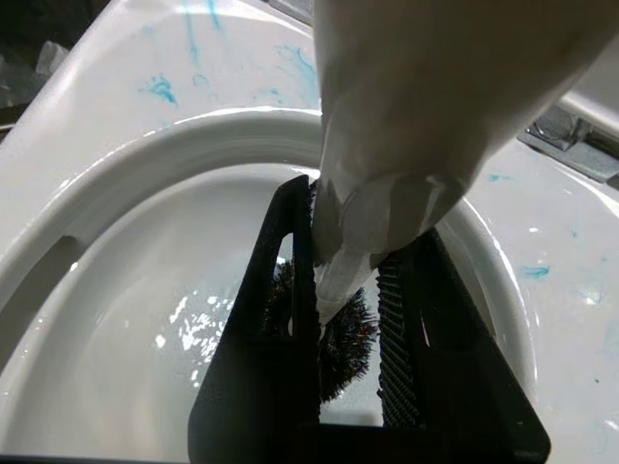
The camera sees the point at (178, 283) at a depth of 0.385 m.
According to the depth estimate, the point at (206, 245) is 0.382 m from the camera.
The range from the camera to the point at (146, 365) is 0.379 m.
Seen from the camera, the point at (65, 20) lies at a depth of 0.535 m.
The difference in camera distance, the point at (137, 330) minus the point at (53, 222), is 0.101 m.
